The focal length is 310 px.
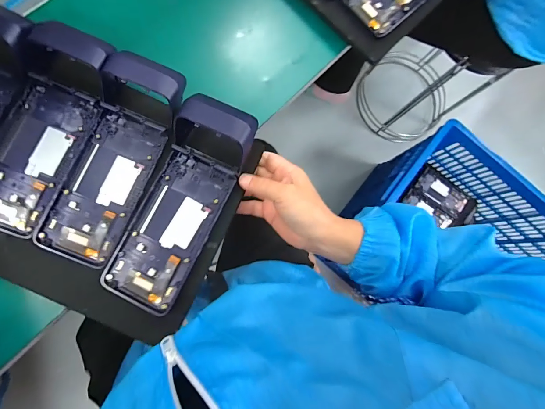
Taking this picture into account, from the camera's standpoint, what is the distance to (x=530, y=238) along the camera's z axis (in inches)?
41.95

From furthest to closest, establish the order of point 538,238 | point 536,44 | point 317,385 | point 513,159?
point 513,159 > point 538,238 > point 536,44 > point 317,385

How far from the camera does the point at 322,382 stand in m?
0.21

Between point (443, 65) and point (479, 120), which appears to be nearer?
point (443, 65)

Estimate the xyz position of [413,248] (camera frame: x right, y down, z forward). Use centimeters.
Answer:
(14.0, 4.3, 31.2)

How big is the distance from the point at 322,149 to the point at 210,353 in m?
1.07

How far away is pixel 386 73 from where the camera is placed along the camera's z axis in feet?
4.63

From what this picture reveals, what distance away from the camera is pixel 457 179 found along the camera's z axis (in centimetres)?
102.4

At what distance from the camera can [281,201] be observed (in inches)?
12.45

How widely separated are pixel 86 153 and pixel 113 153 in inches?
1.16

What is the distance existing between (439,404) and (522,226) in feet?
3.79

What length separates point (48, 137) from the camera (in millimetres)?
341

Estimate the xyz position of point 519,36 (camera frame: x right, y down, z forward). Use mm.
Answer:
(539, -367, 690)

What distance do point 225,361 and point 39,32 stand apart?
371 millimetres

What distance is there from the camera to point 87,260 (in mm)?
322

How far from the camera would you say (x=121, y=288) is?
321 mm

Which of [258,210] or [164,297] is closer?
[164,297]

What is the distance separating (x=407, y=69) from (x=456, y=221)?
0.74m

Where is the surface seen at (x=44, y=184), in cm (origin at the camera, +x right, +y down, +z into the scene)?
(-24.6, -2.1, 32.9)

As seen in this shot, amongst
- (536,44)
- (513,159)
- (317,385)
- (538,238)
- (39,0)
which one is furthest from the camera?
(513,159)

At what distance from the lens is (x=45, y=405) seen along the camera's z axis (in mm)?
1024

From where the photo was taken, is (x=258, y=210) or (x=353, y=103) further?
(x=353, y=103)

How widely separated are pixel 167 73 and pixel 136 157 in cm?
9.8
